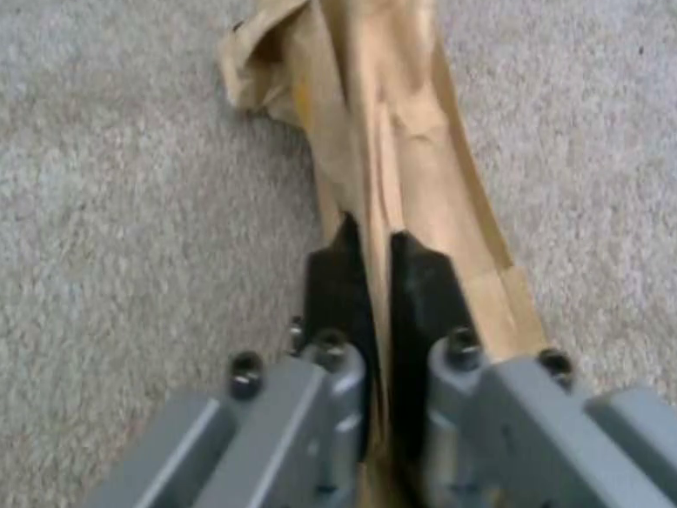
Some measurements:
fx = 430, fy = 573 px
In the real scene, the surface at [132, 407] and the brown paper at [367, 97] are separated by 10 cm, point to point.
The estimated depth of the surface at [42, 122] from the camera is 14 cm.
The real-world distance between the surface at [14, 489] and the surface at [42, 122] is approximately 9 cm.
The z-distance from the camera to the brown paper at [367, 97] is 13 cm.
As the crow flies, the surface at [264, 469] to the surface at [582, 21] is 27 cm.
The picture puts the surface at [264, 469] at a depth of 6 cm.
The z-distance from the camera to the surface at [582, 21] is 25 cm.
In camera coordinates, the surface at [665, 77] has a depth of 25 cm.
